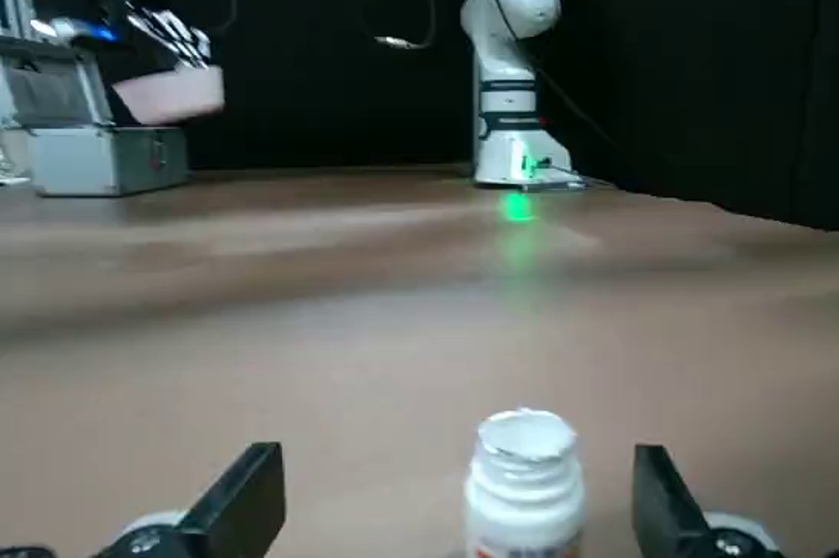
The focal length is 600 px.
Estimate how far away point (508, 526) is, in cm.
15.4
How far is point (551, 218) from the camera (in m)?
0.834
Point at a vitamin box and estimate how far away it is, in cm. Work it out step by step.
Pixel: (525, 517)
Edges: (467, 513), (583, 513)
Span in pixels = 583 - 467 = 116 px
Real span: about 3.2 cm
Distance from the camera = focal length * real span / span in pixels = 600 * 3.2 / 116 = 16.6 cm
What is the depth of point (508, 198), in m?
1.035
